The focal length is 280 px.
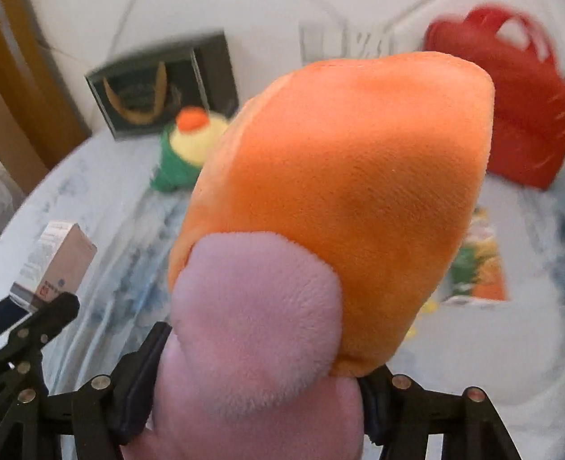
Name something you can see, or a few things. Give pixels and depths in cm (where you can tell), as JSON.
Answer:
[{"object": "plush toy", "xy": [329, 198], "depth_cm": 6.6}, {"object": "red bag", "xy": [526, 108]}]

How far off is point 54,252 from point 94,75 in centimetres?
49.2

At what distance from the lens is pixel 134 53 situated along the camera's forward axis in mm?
414

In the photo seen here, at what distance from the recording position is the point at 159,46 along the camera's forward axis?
403mm

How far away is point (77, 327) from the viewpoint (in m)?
0.264

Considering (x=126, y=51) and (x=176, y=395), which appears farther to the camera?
(x=126, y=51)

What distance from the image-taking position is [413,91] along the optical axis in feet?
0.198

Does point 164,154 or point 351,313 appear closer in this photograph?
point 351,313

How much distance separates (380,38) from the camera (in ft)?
1.270

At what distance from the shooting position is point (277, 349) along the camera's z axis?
6.4 cm

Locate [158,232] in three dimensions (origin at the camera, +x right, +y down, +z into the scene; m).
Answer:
(-0.168, 0.001, 0.347)

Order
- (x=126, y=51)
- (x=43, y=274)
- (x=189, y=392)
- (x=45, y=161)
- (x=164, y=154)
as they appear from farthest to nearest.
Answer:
1. (x=45, y=161)
2. (x=126, y=51)
3. (x=164, y=154)
4. (x=43, y=274)
5. (x=189, y=392)

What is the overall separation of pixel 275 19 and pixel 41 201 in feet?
2.009

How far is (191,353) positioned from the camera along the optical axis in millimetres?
67

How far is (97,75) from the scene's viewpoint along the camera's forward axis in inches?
15.73

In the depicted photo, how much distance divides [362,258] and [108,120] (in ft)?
2.111

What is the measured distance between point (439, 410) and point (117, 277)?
14.18 inches

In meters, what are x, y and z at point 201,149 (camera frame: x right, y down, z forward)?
(-0.103, -0.107, 0.339)
